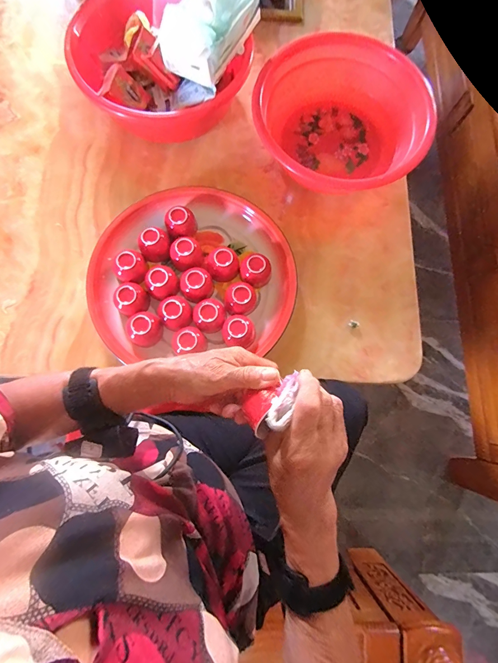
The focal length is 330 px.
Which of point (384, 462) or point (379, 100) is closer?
point (379, 100)

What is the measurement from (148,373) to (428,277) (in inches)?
49.05

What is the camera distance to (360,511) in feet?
3.379

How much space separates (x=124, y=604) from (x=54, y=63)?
88.9 centimetres

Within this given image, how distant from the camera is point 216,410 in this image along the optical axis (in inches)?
13.29

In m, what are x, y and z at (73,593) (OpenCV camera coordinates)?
(-0.099, 0.148, 0.185)

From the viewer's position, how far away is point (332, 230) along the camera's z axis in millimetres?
604

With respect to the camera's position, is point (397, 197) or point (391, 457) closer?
point (397, 197)

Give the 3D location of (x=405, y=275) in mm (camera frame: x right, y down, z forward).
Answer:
(283, -101, 596)

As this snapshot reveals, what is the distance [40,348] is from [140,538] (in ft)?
1.361

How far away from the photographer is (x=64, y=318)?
0.559 meters

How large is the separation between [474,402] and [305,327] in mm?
781

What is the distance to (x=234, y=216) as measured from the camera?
589 millimetres

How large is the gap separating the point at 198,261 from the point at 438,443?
1021 mm

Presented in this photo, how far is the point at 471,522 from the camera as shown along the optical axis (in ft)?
3.462

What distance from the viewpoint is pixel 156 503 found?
0.959 feet

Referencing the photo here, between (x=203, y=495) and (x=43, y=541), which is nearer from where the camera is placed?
(x=43, y=541)

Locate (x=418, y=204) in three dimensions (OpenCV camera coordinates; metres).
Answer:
(0.652, -0.491, 1.270)

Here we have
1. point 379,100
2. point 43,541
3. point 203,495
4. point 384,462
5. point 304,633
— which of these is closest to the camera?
point 43,541

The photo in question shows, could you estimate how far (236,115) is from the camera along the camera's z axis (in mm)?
646

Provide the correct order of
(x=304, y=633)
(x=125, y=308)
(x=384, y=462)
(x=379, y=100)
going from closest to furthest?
(x=304, y=633), (x=125, y=308), (x=379, y=100), (x=384, y=462)

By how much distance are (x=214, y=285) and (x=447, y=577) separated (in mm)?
1167

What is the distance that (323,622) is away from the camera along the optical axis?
0.295 m
